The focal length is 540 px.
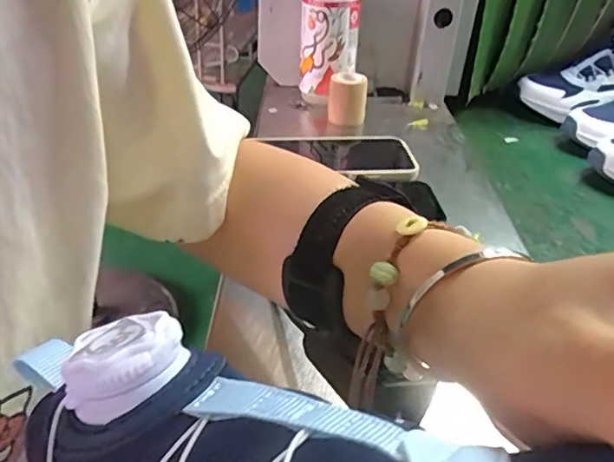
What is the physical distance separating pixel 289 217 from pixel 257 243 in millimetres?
20

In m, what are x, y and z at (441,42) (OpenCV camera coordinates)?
(0.161, -0.224, 0.642)

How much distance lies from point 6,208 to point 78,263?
3.7 centimetres

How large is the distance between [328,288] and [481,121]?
23.34 inches

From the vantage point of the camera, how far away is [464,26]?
640 millimetres

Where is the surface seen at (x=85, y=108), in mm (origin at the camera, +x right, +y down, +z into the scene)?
(-85, -47, 206)

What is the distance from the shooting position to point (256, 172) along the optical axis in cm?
26.4

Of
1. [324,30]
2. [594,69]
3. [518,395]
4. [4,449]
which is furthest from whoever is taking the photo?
[594,69]

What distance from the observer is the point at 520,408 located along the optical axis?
0.351ft

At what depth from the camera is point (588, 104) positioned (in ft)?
2.235

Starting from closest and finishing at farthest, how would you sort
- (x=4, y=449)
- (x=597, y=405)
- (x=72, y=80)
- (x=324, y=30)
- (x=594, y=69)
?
(x=597, y=405) → (x=72, y=80) → (x=4, y=449) → (x=324, y=30) → (x=594, y=69)

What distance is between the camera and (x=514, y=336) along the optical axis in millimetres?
117

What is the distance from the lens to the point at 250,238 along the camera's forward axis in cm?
24.4

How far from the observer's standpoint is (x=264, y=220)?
241mm

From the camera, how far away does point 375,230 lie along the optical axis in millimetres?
201

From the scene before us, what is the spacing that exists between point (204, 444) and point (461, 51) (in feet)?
2.146

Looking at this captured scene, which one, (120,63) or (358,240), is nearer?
(358,240)

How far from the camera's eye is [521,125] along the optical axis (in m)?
0.726

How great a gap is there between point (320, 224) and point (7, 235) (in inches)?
4.71

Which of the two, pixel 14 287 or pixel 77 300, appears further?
pixel 77 300

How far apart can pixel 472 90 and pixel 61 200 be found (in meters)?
0.619

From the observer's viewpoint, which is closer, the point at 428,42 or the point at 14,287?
the point at 14,287

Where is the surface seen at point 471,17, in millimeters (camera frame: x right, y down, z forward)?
(195, -253, 637)
